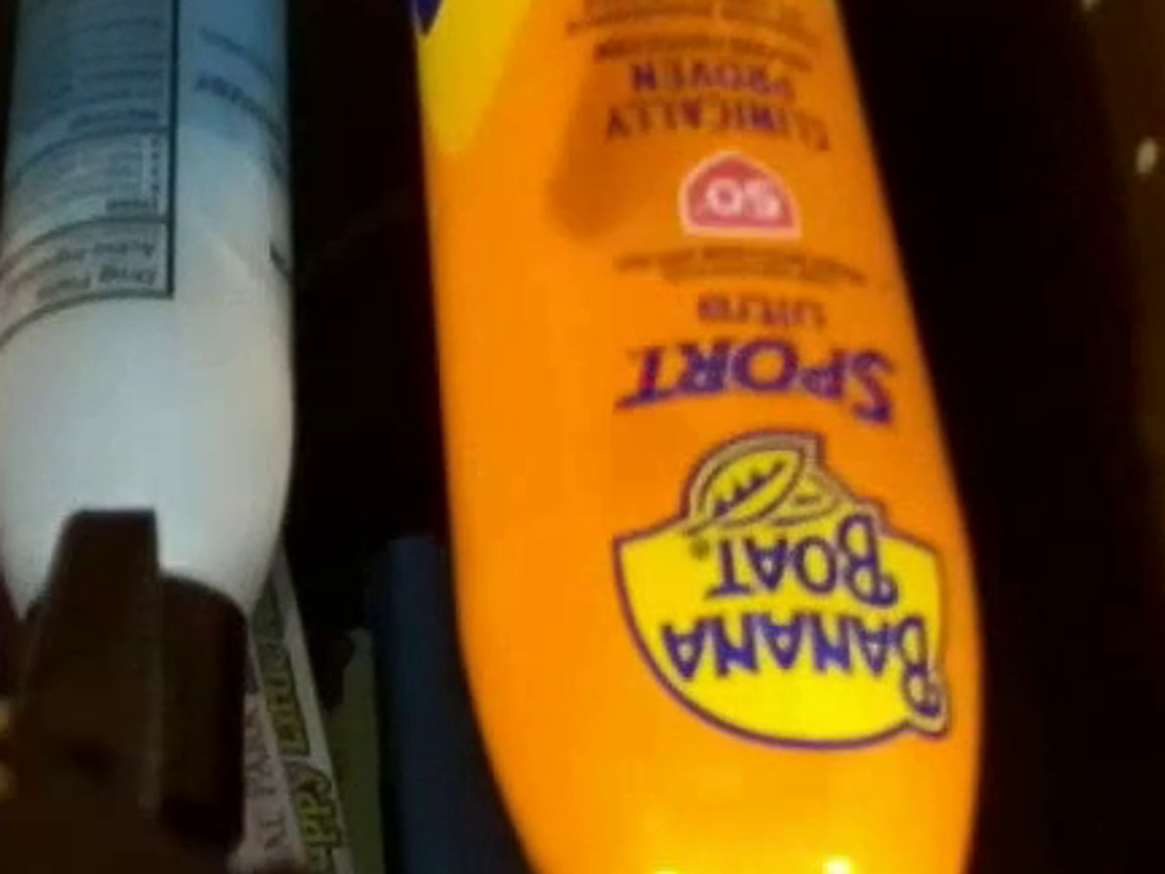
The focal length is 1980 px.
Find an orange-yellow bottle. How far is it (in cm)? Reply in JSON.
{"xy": [710, 551], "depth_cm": 20.0}
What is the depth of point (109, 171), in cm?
25.4
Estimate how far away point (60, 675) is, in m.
0.129
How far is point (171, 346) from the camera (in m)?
0.241
